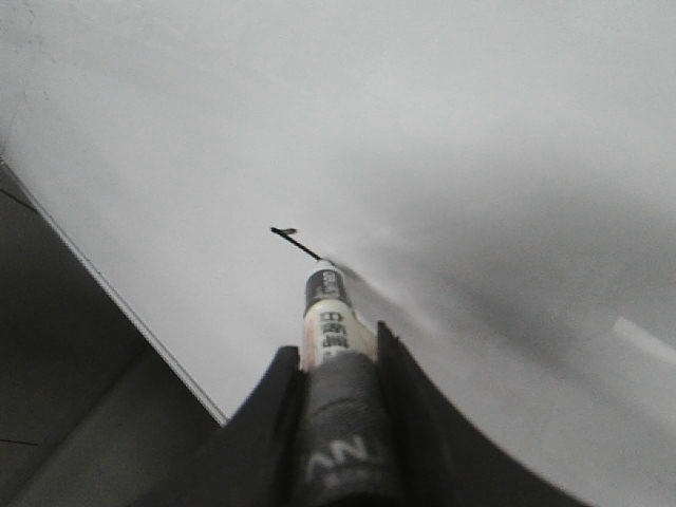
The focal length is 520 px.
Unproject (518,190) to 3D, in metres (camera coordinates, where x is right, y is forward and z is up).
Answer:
(0.046, 0.130, 0.013)

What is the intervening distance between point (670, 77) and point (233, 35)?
140mm

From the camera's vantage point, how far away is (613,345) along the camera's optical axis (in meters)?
0.128

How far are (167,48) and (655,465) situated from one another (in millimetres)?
226

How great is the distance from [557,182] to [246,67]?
118mm

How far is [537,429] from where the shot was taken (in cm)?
15.9

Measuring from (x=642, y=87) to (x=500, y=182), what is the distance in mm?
39

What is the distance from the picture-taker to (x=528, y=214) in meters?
0.131

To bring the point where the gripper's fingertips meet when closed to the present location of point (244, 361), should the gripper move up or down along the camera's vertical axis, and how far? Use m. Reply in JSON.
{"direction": "down", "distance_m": 0.043}

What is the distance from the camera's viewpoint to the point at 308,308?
0.436ft

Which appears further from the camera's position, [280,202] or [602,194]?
[280,202]

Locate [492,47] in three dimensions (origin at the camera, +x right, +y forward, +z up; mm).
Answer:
(36, 119, 44)

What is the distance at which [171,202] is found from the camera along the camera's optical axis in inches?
11.53

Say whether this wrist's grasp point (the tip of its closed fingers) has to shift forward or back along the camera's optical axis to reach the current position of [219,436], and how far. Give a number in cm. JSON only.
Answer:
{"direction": "back", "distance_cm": 3.9}

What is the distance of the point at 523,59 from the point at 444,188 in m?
0.041

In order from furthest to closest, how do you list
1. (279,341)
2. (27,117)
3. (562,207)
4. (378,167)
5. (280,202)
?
(27,117)
(279,341)
(280,202)
(378,167)
(562,207)

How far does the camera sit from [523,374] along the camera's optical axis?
6.06 inches

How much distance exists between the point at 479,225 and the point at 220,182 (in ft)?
0.452

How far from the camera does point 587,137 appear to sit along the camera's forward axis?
11.2 cm

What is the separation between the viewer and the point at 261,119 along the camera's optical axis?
195 mm

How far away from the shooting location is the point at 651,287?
4.55 inches

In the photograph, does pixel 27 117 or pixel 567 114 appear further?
pixel 27 117

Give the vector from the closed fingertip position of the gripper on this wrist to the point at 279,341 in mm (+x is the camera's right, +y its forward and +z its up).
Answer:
(-32, 157, -21)

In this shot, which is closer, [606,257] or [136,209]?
[606,257]

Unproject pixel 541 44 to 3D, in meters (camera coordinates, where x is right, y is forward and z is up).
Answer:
(0.044, 0.111, 0.042)

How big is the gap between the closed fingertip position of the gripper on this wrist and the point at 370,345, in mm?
11

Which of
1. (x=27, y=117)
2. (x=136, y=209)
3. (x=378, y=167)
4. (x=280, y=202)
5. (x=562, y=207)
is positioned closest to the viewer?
(x=562, y=207)
